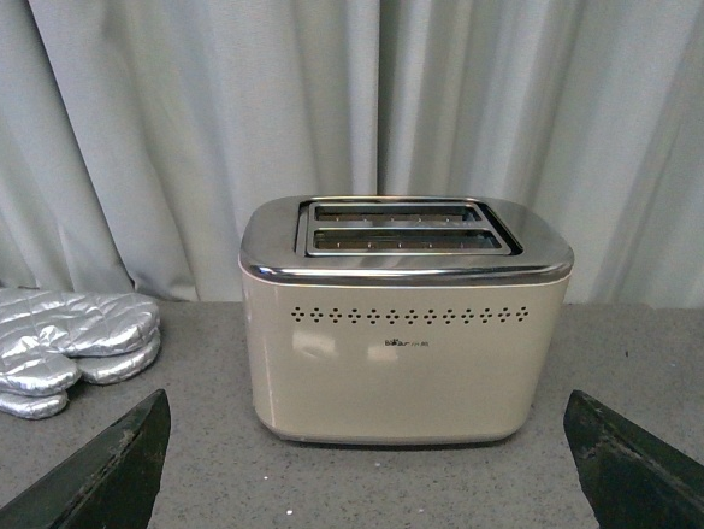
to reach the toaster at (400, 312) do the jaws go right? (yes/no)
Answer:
yes
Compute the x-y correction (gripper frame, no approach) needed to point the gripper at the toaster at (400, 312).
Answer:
4.7 cm right; 10.7 cm down
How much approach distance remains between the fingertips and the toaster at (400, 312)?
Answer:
20.6 cm
